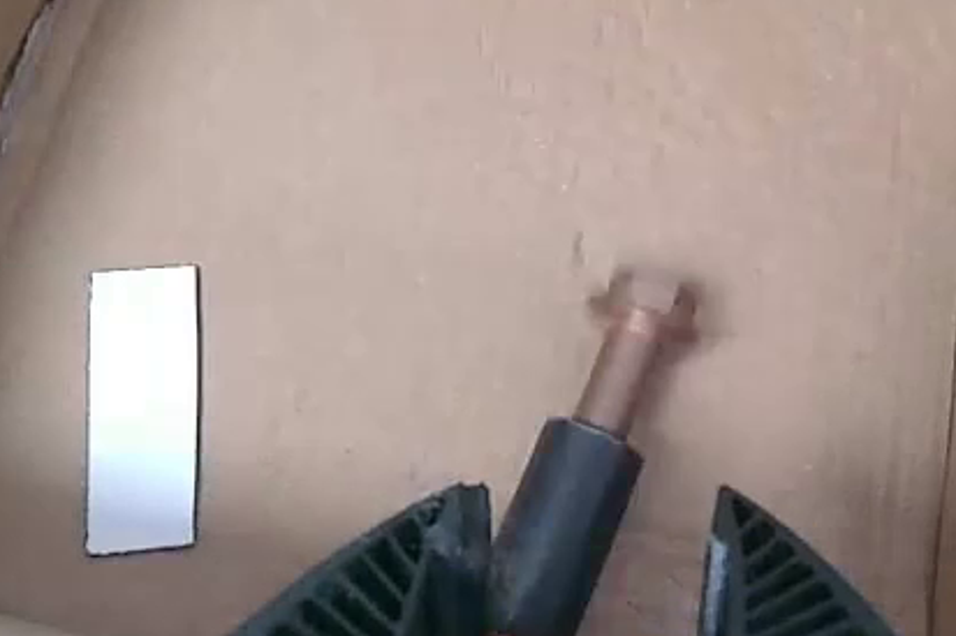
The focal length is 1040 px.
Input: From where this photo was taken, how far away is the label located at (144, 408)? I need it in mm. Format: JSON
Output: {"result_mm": 180}
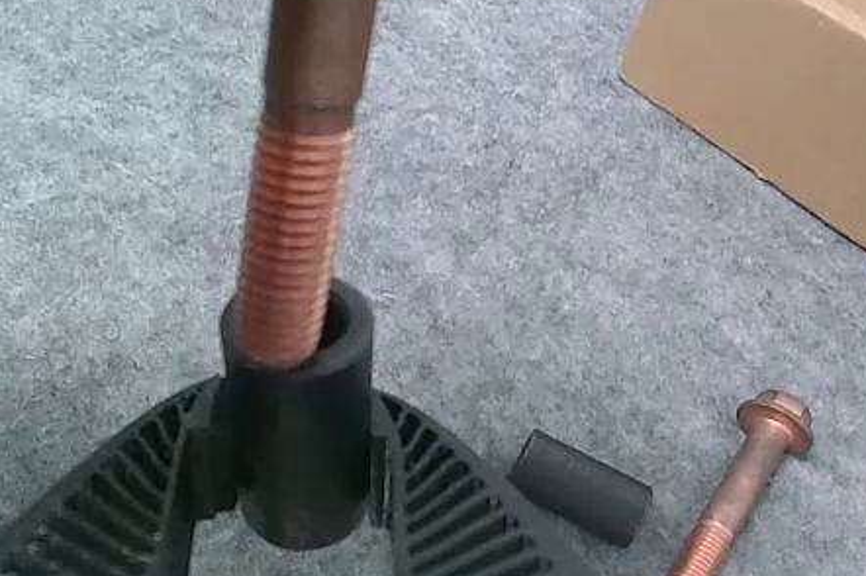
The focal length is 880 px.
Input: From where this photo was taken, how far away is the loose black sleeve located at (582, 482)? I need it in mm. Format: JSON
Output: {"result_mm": 229}
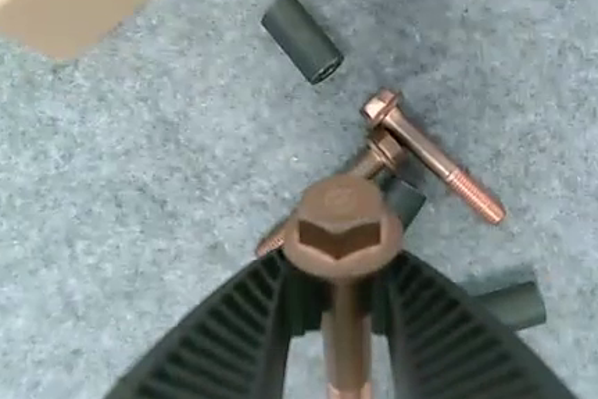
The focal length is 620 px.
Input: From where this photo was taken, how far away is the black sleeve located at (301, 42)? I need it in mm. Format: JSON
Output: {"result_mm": 253}
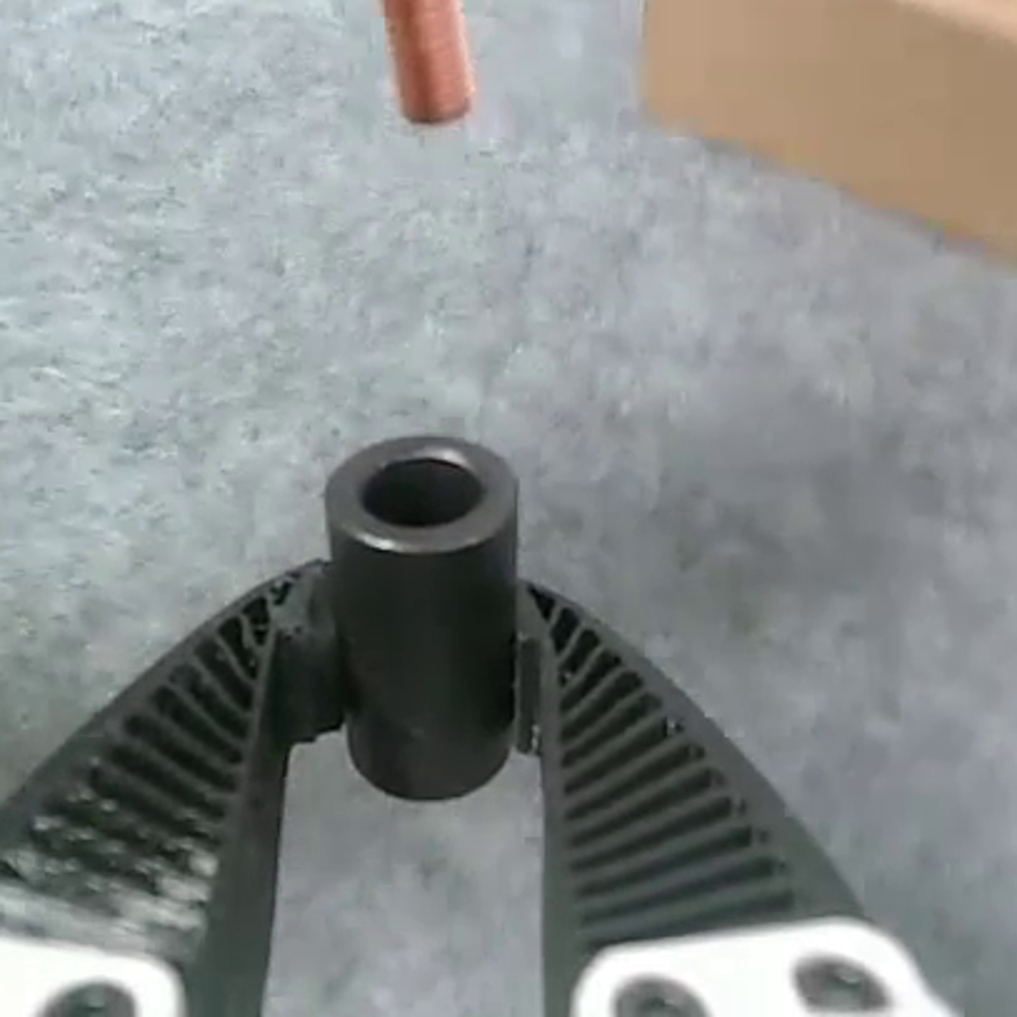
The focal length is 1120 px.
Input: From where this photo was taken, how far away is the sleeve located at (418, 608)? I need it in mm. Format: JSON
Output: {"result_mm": 112}
